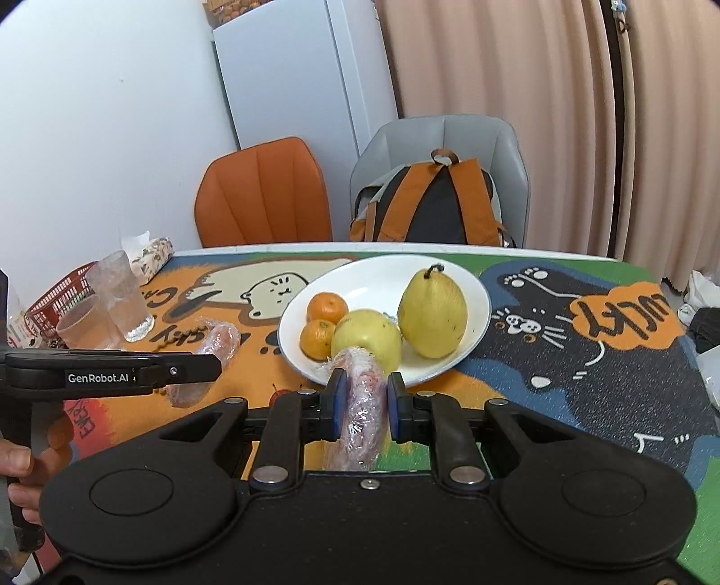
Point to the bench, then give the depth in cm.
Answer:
(438, 210), 70.3 cm

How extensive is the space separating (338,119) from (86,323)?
0.970 metres

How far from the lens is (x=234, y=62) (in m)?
0.953

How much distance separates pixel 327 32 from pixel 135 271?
911 mm

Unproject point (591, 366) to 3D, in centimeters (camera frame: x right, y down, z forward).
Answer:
(20.5, 6.5, 25.6)

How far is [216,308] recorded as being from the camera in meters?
0.460

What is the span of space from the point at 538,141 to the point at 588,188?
30.8 cm

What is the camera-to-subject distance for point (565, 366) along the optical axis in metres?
0.265

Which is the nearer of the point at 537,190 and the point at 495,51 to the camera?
the point at 495,51

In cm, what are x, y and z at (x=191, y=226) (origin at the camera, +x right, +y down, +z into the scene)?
(-62.8, -24.4, 104.0)

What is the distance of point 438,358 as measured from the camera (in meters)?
0.282

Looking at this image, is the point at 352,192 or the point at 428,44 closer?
the point at 352,192

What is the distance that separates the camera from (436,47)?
1.126 metres

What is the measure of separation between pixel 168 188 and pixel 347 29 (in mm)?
777

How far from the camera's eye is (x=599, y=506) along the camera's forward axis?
0.039 metres

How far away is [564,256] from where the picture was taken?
416mm

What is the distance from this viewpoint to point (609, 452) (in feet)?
0.175
